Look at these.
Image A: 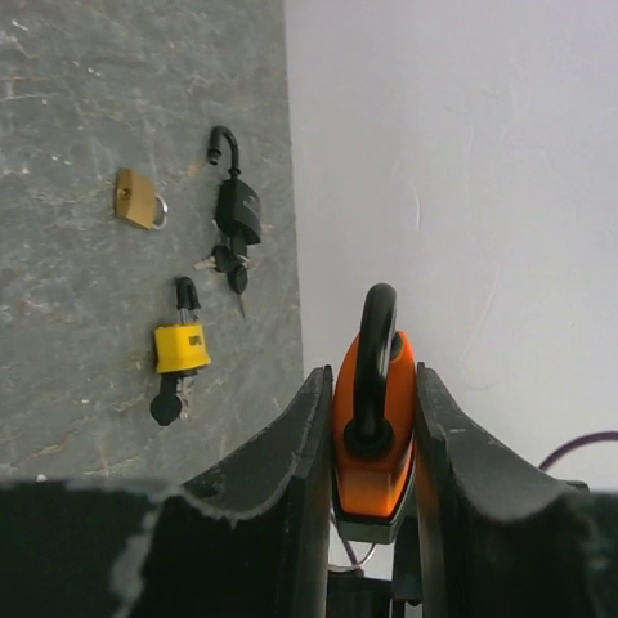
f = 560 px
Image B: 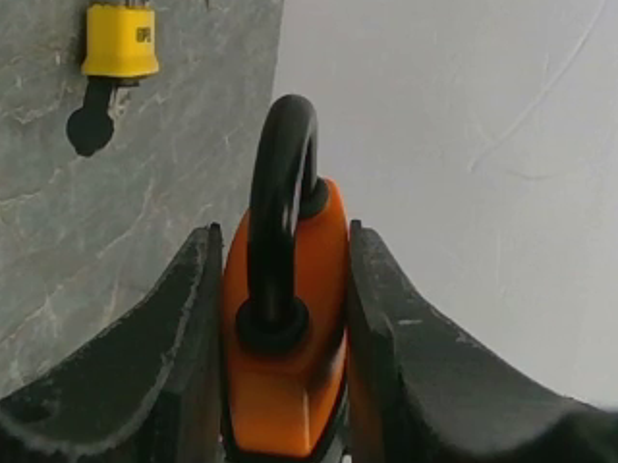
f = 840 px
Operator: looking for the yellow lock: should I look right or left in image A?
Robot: left
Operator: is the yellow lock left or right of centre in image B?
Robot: left
